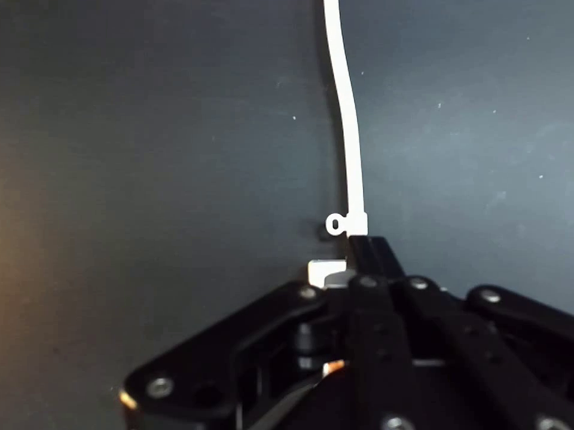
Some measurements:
### Where along the depth axis is point x=55, y=120, counting from the camera?
30.8 cm

### In this picture, how far from the camera is point x=411, y=44?
30.1 cm

### Let me know the depth of point x=362, y=221.
28.3 cm

### In three-dimensional space, how far apart are point x=244, y=146 and point x=423, y=56?
13.7 cm

### Quick one: depth of point x=423, y=56?
30.0 cm

### depth of point x=244, y=146
30.0 cm

### How much distance lies between point x=55, y=120 and point x=411, y=44, point to point?
25.2 cm

### Length of the straight line joining point x=103, y=147 and point x=11, y=269?
10.4 cm

